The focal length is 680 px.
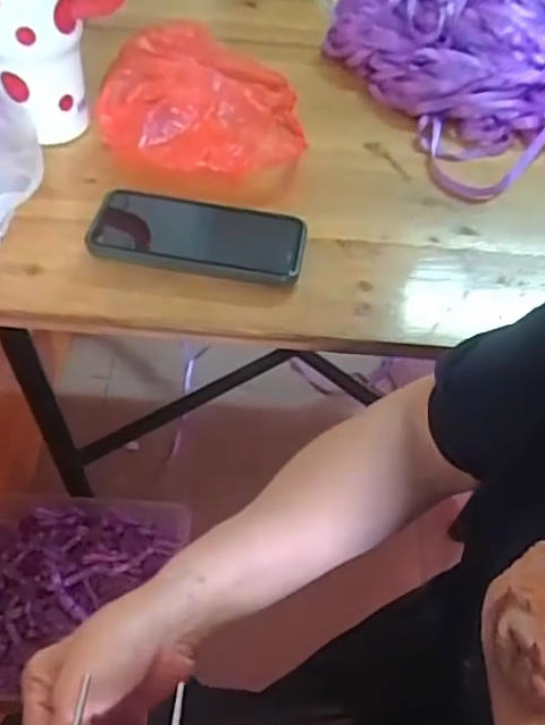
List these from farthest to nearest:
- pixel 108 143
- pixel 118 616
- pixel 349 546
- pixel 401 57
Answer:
pixel 401 57
pixel 108 143
pixel 349 546
pixel 118 616

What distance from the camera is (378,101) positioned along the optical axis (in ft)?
2.287

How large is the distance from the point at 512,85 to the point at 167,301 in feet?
1.362

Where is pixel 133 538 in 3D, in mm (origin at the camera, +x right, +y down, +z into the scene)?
(-216, 275, 1051)

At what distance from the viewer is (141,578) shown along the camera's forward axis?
999mm

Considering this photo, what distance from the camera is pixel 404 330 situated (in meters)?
0.521

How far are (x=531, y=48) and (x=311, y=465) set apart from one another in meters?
0.512

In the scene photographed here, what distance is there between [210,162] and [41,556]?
0.685 metres

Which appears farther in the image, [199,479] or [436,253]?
[199,479]

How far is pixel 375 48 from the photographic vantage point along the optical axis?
69.7cm

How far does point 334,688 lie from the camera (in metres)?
0.487

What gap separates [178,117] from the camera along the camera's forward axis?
592 millimetres

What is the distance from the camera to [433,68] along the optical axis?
671mm

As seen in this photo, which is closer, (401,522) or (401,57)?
(401,522)

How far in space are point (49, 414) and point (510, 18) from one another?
76.1 cm

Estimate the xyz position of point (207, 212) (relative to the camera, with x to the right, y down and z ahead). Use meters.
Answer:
(-0.052, -0.119, 0.563)

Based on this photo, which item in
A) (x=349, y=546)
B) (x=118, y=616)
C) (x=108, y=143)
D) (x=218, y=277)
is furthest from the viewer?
(x=108, y=143)

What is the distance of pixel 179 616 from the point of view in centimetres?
37.2

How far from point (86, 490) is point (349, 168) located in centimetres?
71.0

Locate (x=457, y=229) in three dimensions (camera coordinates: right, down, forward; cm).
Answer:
(15.9, -11.3, 59.1)

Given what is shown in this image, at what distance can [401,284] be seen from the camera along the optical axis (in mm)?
550

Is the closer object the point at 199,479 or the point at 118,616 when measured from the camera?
the point at 118,616

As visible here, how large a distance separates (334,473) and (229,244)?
20.2cm
